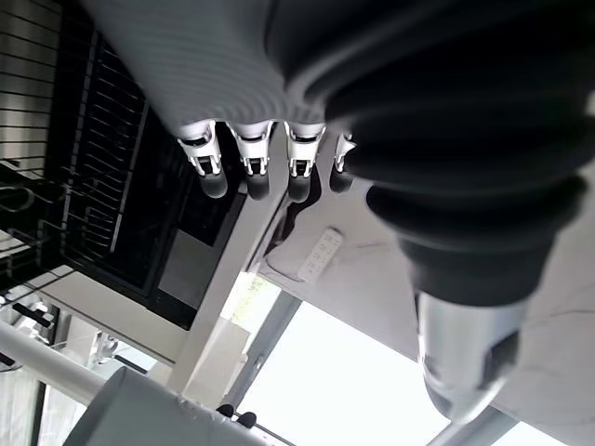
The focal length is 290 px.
<question>Estimate how far from the lens point (46, 138) is. Answer in inches. Roughly is fine. Digits only.</question>
<answer>20</answer>
<question>Which is the closer of the two, point (234, 68) or point (548, 57)?</question>
<answer>point (548, 57)</answer>
<question>Could you estimate how far point (198, 92) is from the camera? Answer in inches. Roughly is fine. Digits only.</question>
<answer>3</answer>
<question>What depth would a depth sensor at the camera report for point (219, 63)? Answer in inches. Roughly is fine. Digits only.</question>
<answer>3</answer>
<question>Please determine whether point (504, 313) is closer to the camera than point (49, 21). Answer yes or no.</question>
<answer>Yes</answer>
